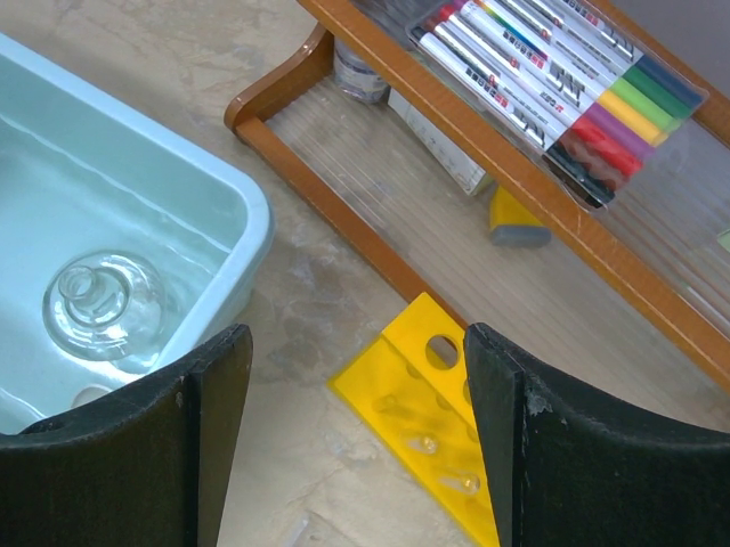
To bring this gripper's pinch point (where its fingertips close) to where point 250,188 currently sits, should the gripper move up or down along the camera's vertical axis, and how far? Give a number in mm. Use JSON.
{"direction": "up", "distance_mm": 62}

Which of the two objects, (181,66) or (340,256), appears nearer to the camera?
(340,256)

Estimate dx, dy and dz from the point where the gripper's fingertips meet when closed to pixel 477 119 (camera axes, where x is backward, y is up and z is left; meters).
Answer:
(-0.118, 0.101, -0.063)

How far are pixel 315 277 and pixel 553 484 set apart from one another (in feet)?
1.06

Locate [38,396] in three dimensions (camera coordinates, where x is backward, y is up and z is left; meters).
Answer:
(-0.346, -0.088, 0.234)

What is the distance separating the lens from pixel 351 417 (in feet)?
1.20

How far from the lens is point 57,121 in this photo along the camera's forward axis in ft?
1.00

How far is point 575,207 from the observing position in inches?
10.16

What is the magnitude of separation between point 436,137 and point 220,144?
0.600ft

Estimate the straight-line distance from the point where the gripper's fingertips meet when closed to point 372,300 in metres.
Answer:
0.25

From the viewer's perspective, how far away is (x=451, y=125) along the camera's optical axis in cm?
26.5

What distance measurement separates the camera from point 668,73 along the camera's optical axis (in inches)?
10.98

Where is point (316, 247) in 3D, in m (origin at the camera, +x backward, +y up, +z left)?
(-0.405, 0.021, 0.040)

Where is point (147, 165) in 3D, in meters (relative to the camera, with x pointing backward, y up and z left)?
(-0.292, 0.064, 0.129)

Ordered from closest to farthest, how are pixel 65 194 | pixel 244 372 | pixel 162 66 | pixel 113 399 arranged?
pixel 113 399
pixel 244 372
pixel 65 194
pixel 162 66

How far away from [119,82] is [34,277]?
0.18 metres

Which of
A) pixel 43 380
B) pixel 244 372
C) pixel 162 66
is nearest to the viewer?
pixel 244 372

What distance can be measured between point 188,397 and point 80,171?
1.134 feet

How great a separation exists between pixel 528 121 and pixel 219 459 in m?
0.23

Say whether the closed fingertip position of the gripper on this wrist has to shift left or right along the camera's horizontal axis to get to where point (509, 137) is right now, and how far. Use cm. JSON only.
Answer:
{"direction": "right", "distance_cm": 8.0}

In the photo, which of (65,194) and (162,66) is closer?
(65,194)

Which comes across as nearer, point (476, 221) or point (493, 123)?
point (493, 123)

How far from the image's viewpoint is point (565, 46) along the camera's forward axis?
0.913 feet

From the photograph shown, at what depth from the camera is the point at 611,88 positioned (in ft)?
0.89

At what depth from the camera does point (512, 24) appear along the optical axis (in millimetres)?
279

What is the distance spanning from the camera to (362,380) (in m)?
0.36

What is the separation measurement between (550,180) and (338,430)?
8.94 inches
